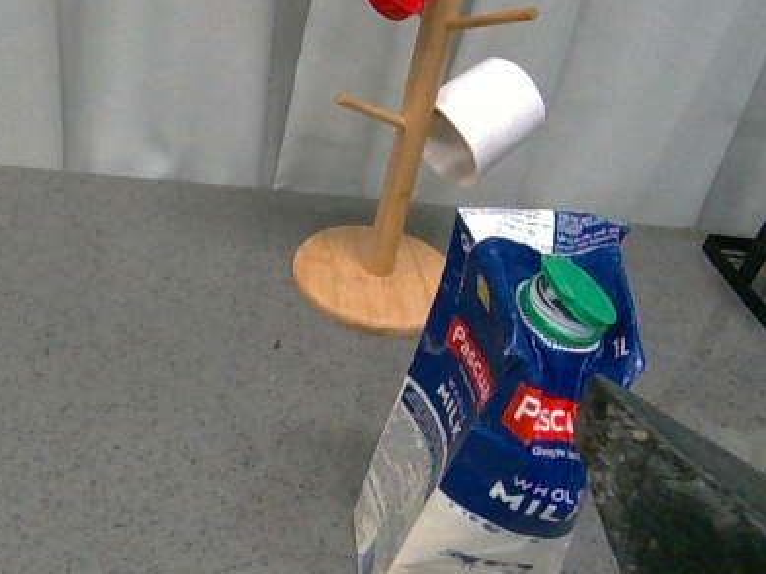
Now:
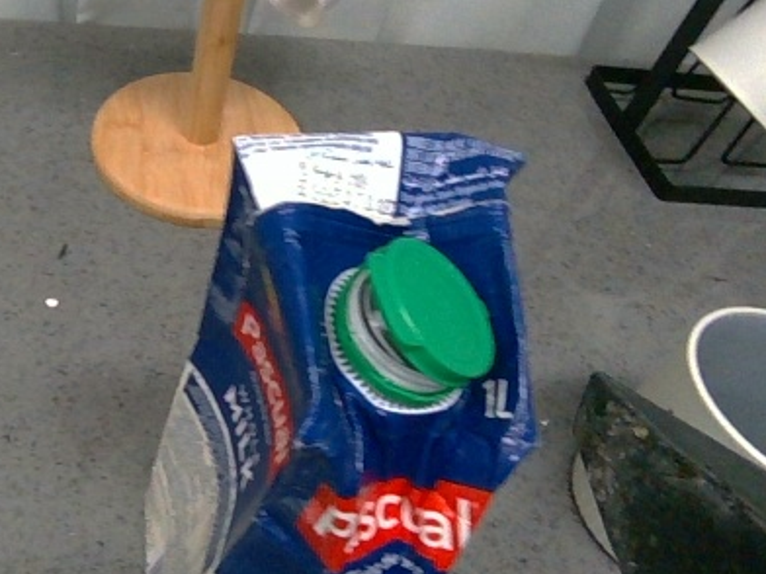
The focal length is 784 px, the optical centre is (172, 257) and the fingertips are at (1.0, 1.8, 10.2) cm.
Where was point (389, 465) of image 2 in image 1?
[558, 387]
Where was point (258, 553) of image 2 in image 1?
[475, 450]
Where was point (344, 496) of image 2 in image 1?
[533, 390]
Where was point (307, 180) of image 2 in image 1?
[502, 229]
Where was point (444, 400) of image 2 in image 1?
[590, 344]
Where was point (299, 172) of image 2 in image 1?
[497, 224]
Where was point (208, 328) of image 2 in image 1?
[425, 347]
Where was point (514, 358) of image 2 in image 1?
[630, 325]
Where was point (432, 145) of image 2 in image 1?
[573, 218]
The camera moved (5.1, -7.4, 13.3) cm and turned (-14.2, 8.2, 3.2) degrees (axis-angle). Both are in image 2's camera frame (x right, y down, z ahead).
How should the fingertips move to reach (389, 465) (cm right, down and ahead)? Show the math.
Match in image 1: (558, 387)
Lens distortion: small
With the camera's turn undone = (558, 387) rotated by (14.2, -8.2, -3.2) degrees = (425, 172)
Shift in y = 172 - 465 = -293 px
Pixels from centre = 172 - 257 = -85 px
Depth = (focal length × move down - pixels from centre × move ahead) / shift = (784 × (-7.4) - (-85) × 13.3) / (-293) = (-5801.6 - (-1130.5)) / (-293) = -4671.1 / (-293) = 15.9 cm
Right of the camera = (x - centre x) × depth / focal length = (389 - 172) × 15.9 / 784 = 4.4 cm
Down from the camera = (y - centre y) × depth / focal length = (465 - 257) × 15.9 / 784 = 4.2 cm
From the fingertips = (right, down, depth) - fingertips = (4.4, 4.2, 15.9) - (1.0, 1.8, 10.2) = (3.4, 2.4, 5.7) cm
Between the fingers? no
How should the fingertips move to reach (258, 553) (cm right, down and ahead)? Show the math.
Match in image 1: (475, 450)
Lens distortion: small
With the camera's turn undone = (475, 450) rotated by (14.2, -8.2, -3.2) degrees = (350, 235)
Shift in y = 235 - 553 = -318 px
Pixels from centre = 235 - 257 = -22 px
Depth = (focal length × move down - pixels from centre × move ahead) / shift = (784 × (-7.4) - (-22) × 13.3) / (-318) = (-5801.6 - (-292.6)) / (-318) = -5509 / (-318) = 17.3 cm
Right of the camera = (x - centre x) × depth / focal length = (258 - 172) × 17.3 / 784 = 1.9 cm
Down from the camera = (y - centre y) × depth / focal length = (553 - 257) × 17.3 / 784 = 6.5 cm
From the fingertips = (right, down, depth) - fingertips = (1.9, 6.5, 17.3) - (1.0, 1.8, 10.2) = (0.9, 4.7, 7.1) cm
Between the fingers? no
